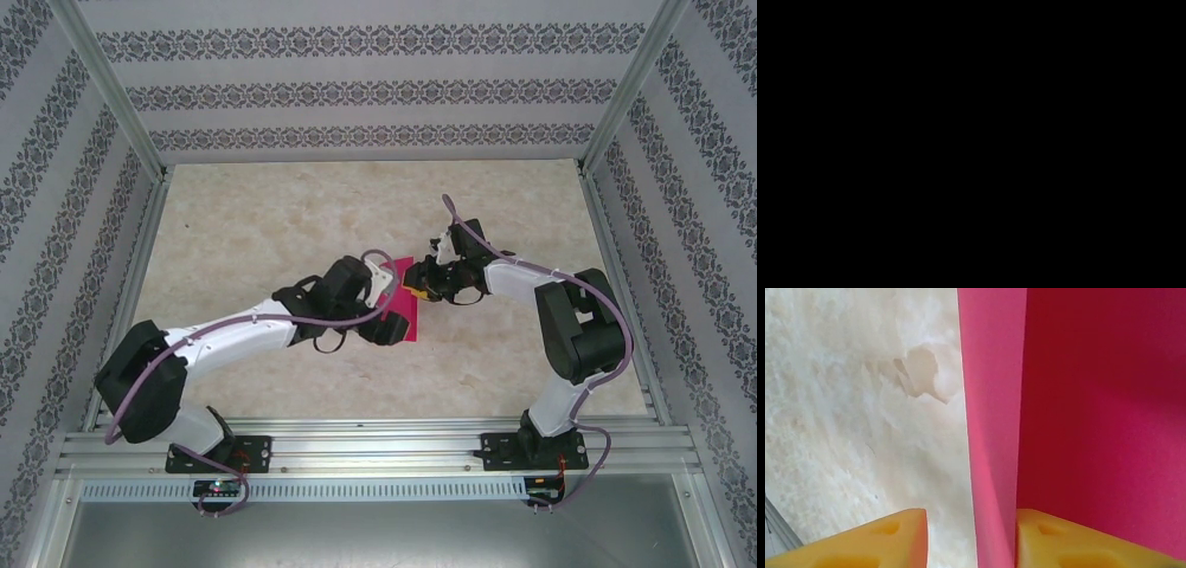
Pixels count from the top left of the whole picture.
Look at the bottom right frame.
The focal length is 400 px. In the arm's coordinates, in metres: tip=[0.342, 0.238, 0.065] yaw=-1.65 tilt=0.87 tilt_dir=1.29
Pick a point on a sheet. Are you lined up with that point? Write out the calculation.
Sheet: pixel (1131, 330)
Going straight down, the gripper lands at: (1092, 458)
Offset right in the image ≈ 0.008 m
Offset up in the image ≈ 0.042 m
Image right, in the arm's axes = (cos(yaw), sin(yaw)) = (cos(-1.65), sin(-1.65)) = (-0.079, -0.997)
Image up, in the arm's axes = (-sin(yaw), cos(yaw)) = (0.997, -0.079)
Move = offset right · image right + offset up · image up = 0.008 · (-0.079, -0.997) + 0.042 · (0.997, -0.079) = (0.041, -0.011) m
Target = tip + move = (0.342, 0.238) + (0.041, -0.011) = (0.383, 0.227) m
Length of the move = √(0.041² + (-0.011)²) = 0.042 m
Lined up (within 0.02 m)? 0.042 ≥ 0.02, so no
